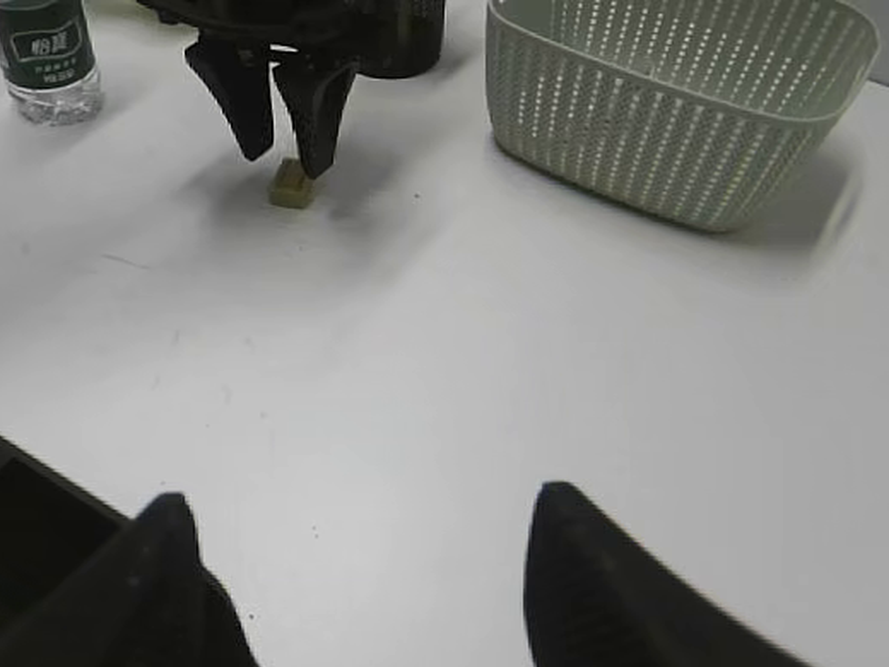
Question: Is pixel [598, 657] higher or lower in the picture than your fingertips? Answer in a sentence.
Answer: Pixel [598, 657] is lower in the picture.

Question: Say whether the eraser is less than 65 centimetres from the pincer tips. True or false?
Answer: true

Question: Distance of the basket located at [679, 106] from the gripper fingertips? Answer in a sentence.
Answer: From the fingertips, the distance to the basket comes to 39.5 centimetres.

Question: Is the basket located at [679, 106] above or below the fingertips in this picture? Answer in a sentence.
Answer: The basket located at [679, 106] appears above the fingertips in the picture.

